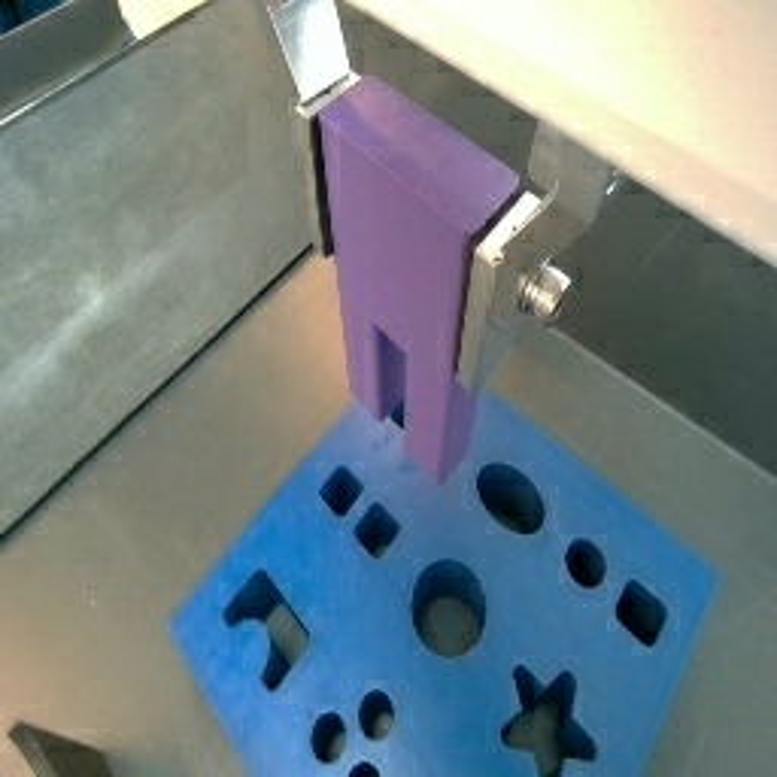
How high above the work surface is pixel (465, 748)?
1.9 in.
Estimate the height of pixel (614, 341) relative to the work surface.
0.7 in.
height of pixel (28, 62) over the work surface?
6.8 in.
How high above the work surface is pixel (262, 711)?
2.0 in.
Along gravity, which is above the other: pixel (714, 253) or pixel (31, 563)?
Pixel (714, 253).
